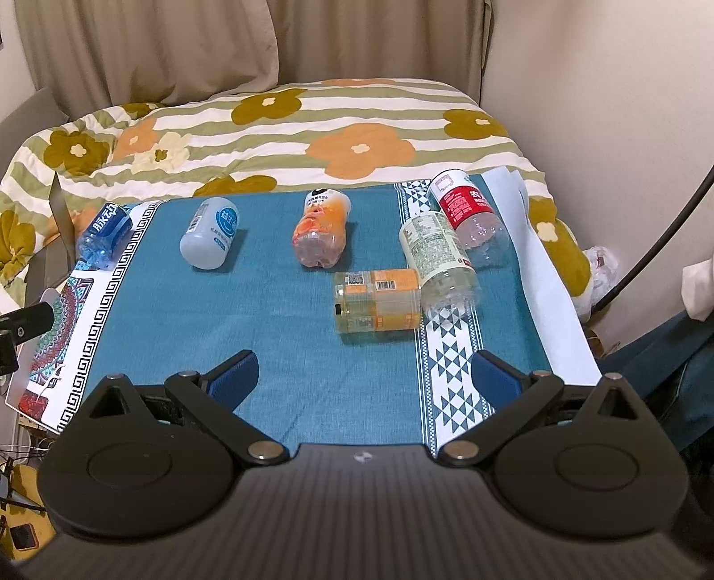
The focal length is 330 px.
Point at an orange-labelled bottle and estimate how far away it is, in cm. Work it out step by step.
Location: (379, 301)
Opposite edges: (334, 303), (420, 299)
Apparent span = √((420 − 334)² + (303 − 299)²) = 86 px
Physical span ≈ 7.5 cm
Depth = focal length × physical span / apparent span = 330 × 7.5 / 86 = 28.8 cm
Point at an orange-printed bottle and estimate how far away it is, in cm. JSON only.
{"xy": [321, 232], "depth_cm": 33.8}
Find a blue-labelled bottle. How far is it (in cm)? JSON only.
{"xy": [104, 237], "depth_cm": 36.3}
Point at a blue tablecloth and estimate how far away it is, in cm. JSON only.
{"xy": [286, 357], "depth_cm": 31.1}
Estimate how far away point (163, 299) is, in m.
0.35
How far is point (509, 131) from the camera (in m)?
1.09
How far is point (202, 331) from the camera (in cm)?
32.8
